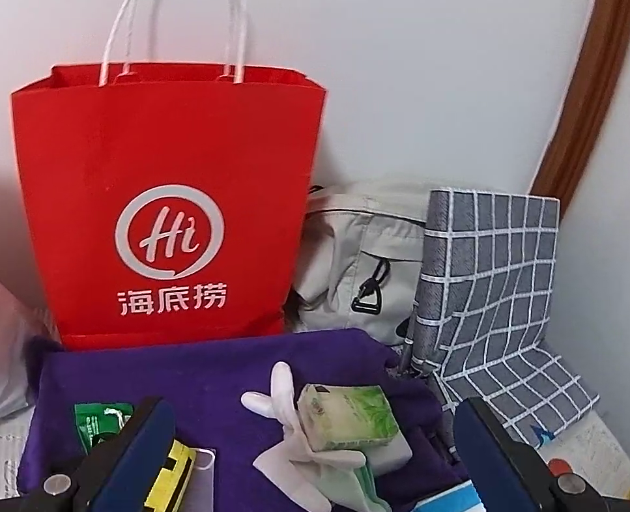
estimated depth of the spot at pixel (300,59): 14.6 in.
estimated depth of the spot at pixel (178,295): 12.8 in.
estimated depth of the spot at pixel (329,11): 13.8 in.
